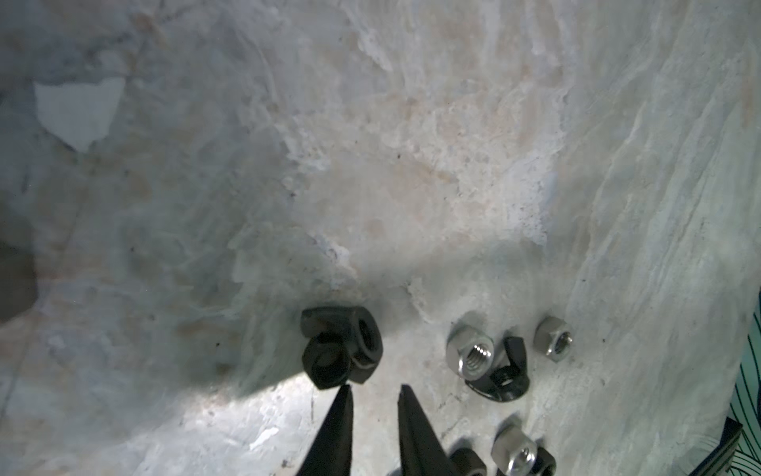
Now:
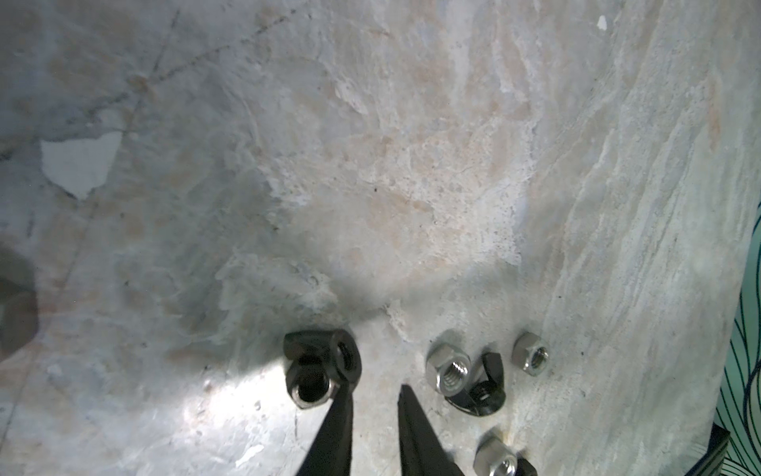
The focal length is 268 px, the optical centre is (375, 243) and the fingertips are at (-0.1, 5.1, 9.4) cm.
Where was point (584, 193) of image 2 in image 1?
[613, 170]
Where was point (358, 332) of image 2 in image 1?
[378, 311]
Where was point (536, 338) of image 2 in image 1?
[559, 323]
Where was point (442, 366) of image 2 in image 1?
[465, 349]
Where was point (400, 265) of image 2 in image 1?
[422, 241]
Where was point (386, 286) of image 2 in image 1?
[408, 262]
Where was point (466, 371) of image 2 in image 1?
[489, 354]
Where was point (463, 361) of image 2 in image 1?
[486, 344]
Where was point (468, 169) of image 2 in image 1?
[496, 139]
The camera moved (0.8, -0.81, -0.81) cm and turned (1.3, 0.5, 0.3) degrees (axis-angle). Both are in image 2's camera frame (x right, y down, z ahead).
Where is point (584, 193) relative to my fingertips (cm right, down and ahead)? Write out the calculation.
Same point in image 1: (613, 170)
Lens distortion: small
Corrected for the turn = (613, 170) rotated by (-1.3, -0.5, -0.3) degrees = (607, 176)
Disparity in x = 607 - 584 = 23 px
Pixels from centre = 607 - 375 = 232 px
Depth = (focal length × move right - pixels from centre × move ahead) / disparity = (268 × 0.8 - 232 × (-0.81)) / 23 = (214.4 - (-187.92)) / 23 = 402.32 / 23 = 17.5 cm
Right of the camera ≈ 13.7 cm
Down from the camera ≈ -3.1 cm
Offset = (right, down, depth) - fingertips = (13.7, -3.1, 17.5) - (-0.1, 5.1, 9.4) = (13.8, -8.2, 8.1) cm
If I closed now, would that point be between the fingertips? no
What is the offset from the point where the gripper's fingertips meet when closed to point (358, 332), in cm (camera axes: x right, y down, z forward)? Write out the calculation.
Same point in image 1: (378, 311)
Lens distortion: small
Corrected for the turn = (378, 311) rotated by (-1.3, -0.5, -0.3) degrees = (376, 317)
Disparity in x = 376 - 358 = 18 px
Pixels from centre = 376 - 375 = 1 px
Depth = (focal length × move right - pixels from centre × move ahead) / disparity = (268 × 0.8 - 1 × (-0.81)) / 18 = (214.4 - (-0.81)) / 18 = 215.21 / 18 = 12.0 cm
Right of the camera ≈ -0.8 cm
Down from the camera ≈ 3.7 cm
Offset = (right, down, depth) - fingertips = (-0.8, 3.7, 12.0) - (-0.1, 5.1, 9.4) = (-0.7, -1.4, 2.6) cm
If I closed now, would that point be between the fingertips? no
